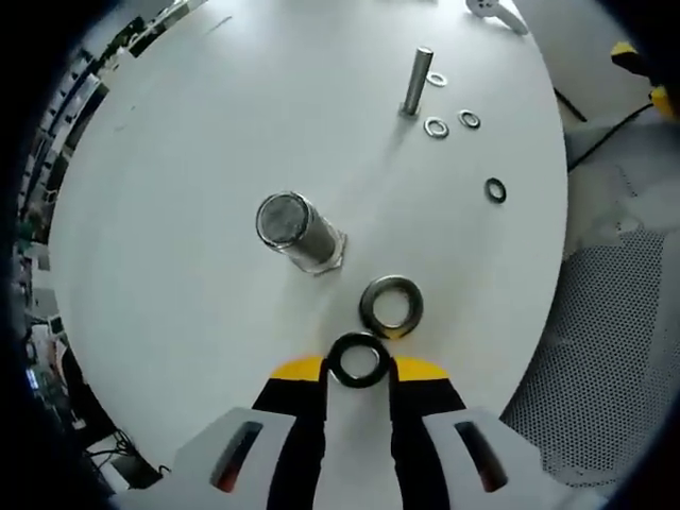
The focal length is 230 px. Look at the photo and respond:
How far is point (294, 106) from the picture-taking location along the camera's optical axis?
0.461 feet

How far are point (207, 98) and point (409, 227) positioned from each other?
0.765ft

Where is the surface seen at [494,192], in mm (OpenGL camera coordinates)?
(98, 47, -132)

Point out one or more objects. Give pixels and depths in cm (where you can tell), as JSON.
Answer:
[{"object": "thick threaded stud", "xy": [298, 234], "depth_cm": 6.5}, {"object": "white desk", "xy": [159, 213]}, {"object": "thinner bolt", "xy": [415, 80], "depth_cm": 9.9}, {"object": "washer", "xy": [357, 361], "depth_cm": 12.3}]

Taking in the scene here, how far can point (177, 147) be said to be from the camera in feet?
0.462

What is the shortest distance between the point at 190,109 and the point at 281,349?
0.244 meters

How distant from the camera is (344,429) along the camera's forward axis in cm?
11.9

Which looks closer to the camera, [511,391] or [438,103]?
[511,391]

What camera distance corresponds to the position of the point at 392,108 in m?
0.139

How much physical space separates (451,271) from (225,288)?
0.143 metres

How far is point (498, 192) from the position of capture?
132mm

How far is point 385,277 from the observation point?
127mm

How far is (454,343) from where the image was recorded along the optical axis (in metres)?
0.124

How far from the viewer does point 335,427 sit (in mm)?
119

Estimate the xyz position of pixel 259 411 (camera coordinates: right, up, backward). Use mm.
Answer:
(-32, -51, -58)
